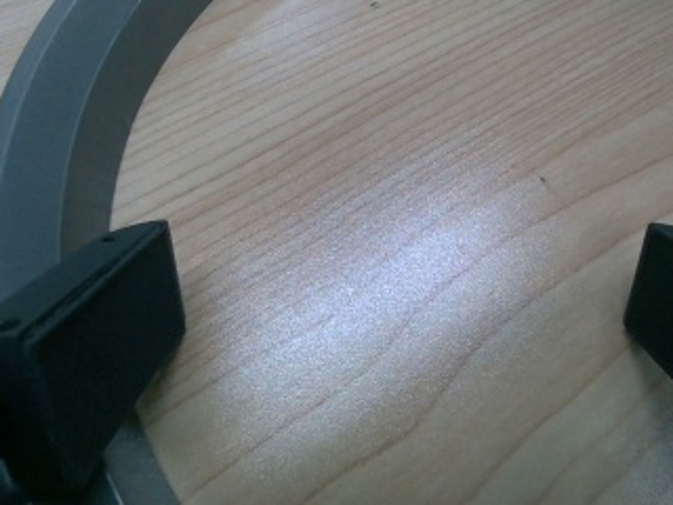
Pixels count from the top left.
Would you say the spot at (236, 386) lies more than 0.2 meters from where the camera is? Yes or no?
no
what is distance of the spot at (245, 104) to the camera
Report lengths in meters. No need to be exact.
about 0.12 meters
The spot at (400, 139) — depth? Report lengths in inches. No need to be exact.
about 4 inches
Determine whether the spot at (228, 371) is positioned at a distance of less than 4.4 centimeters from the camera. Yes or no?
no
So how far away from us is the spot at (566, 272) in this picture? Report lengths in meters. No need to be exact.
about 0.10 meters
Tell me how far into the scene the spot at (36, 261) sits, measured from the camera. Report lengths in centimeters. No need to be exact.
about 9 centimeters
